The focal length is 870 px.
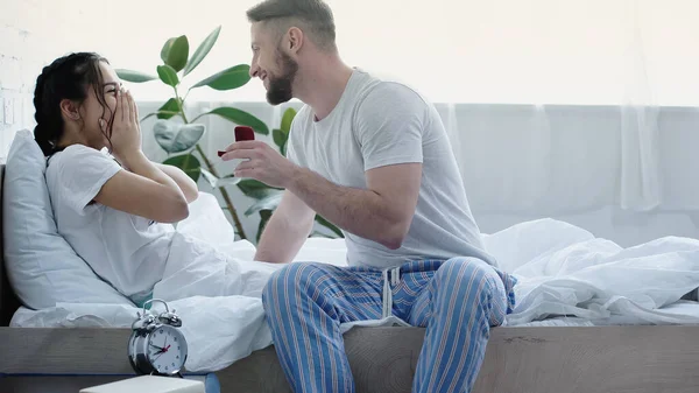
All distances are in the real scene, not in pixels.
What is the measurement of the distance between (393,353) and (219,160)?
2.05 m

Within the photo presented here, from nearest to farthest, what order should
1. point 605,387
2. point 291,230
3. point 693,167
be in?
1. point 605,387
2. point 291,230
3. point 693,167

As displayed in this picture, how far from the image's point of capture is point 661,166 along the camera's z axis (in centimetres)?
355

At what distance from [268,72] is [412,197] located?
52cm

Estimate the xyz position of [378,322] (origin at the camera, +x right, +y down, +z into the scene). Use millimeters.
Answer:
(58, 257, 1781)

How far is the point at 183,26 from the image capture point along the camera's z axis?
3.68m

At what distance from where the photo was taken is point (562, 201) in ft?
11.8

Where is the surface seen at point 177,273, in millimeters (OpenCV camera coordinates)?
(-379, 169, 1924)

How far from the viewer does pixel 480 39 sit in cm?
361

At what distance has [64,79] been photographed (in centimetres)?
196

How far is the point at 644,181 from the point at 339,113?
195 cm

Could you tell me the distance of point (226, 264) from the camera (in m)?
2.00

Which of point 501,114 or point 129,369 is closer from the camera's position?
point 129,369

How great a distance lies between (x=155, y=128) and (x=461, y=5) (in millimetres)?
1357

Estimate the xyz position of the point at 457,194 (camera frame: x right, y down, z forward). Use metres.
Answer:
(0.25, -0.01, 2.01)

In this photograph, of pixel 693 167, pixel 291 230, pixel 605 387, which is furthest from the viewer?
pixel 693 167

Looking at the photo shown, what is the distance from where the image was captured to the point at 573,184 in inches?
142

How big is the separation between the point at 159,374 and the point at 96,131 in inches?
27.6

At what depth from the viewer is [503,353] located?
1.76 meters

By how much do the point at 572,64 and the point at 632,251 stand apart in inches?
63.2

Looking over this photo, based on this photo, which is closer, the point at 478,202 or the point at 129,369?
the point at 129,369

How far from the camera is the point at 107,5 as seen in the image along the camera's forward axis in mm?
3643

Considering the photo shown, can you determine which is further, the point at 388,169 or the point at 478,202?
the point at 478,202
